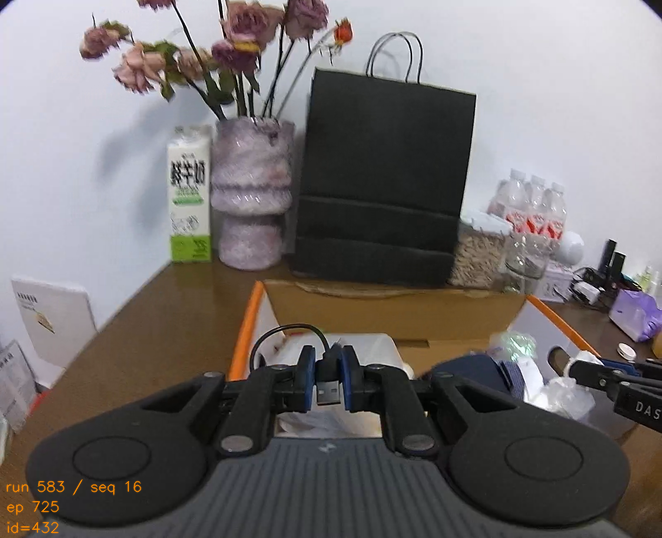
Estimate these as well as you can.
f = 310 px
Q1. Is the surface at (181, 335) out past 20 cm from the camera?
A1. yes

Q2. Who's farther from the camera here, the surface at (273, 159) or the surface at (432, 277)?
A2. surface at (432, 277)

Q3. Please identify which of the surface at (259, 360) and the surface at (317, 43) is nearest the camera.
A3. surface at (259, 360)

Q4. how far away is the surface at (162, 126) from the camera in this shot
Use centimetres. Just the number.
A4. 49.9

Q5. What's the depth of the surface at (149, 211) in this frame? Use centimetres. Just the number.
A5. 56.9

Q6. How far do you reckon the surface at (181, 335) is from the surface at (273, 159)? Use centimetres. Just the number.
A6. 27.8

